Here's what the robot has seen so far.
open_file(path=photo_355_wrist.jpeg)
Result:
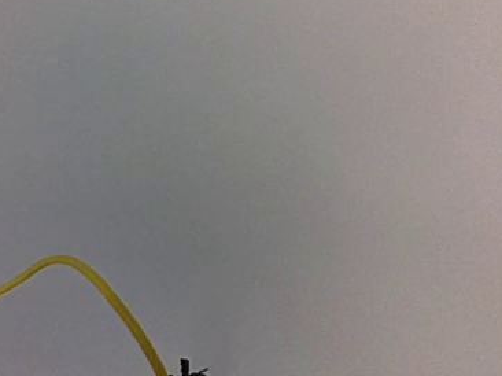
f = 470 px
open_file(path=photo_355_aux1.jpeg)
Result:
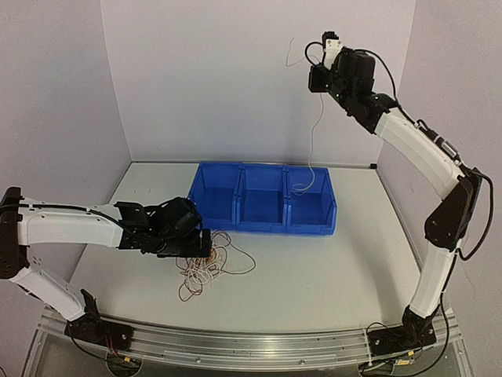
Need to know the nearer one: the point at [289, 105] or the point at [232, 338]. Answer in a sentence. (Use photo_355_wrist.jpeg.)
Pretty sure it's the point at [289, 105].
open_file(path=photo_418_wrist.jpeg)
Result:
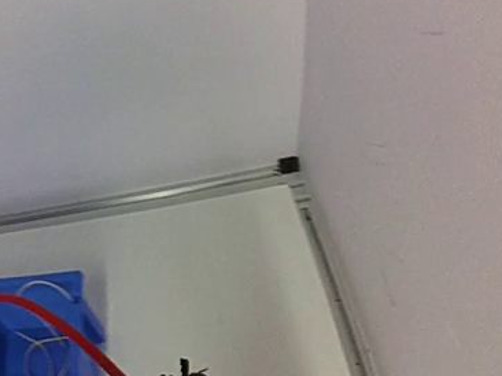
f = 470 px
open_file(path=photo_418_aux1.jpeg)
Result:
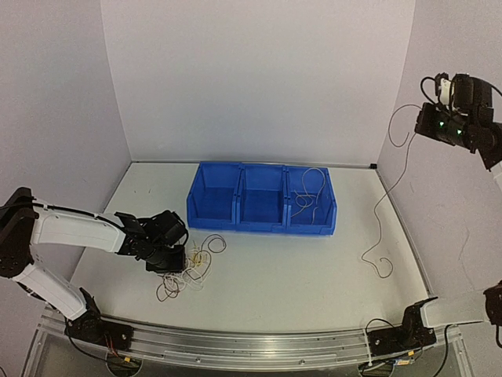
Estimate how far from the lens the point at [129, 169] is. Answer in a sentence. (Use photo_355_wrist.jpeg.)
It's 38.5 cm away.
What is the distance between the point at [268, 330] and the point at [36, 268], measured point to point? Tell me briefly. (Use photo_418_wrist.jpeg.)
Straight line: 33.3 cm.
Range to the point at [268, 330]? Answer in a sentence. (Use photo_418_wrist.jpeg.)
Its depth is about 56.1 cm.
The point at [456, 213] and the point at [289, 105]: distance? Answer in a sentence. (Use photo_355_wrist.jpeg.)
It comes to 18.0 cm.
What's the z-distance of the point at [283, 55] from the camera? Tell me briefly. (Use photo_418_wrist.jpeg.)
Around 59.8 cm.
